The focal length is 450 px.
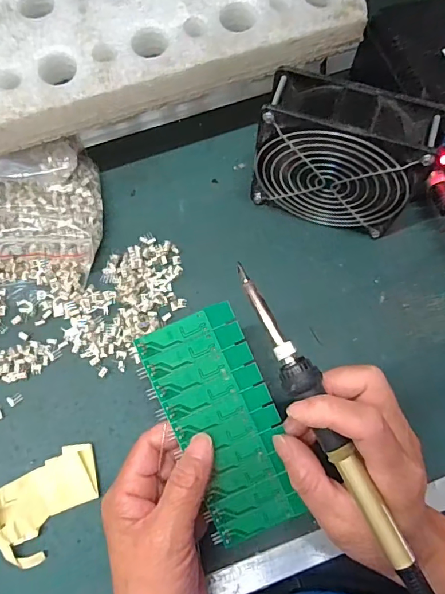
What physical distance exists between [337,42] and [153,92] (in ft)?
0.50

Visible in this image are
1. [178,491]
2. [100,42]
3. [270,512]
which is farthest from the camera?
[100,42]

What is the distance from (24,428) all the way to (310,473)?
218 millimetres

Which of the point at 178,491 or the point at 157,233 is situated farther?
the point at 157,233

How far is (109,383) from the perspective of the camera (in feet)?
1.15

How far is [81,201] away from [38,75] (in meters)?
0.10

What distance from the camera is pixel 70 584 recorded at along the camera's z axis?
1.023 ft

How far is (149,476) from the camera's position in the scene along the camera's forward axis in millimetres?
276

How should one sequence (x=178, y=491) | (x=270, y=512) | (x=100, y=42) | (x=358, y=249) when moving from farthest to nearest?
1. (x=358, y=249)
2. (x=100, y=42)
3. (x=270, y=512)
4. (x=178, y=491)

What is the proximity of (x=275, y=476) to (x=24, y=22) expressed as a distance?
0.37m

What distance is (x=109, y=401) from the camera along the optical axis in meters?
0.35

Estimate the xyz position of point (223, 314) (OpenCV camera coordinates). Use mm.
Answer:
(0, 11, 279)

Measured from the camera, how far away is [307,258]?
0.39 m

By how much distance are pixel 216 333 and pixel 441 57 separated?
27.7cm

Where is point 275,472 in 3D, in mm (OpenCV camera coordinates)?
(32, 108, 282)

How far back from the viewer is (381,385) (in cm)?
26.1

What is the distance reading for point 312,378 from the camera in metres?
0.26

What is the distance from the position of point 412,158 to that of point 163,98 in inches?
7.39

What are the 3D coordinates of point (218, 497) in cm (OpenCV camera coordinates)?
(-0.3, 12.3, 28.2)

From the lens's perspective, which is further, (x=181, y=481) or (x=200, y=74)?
(x=200, y=74)

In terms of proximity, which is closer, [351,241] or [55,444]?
[55,444]

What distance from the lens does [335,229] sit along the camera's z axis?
15.30 inches

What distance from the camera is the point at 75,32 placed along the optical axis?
0.33m
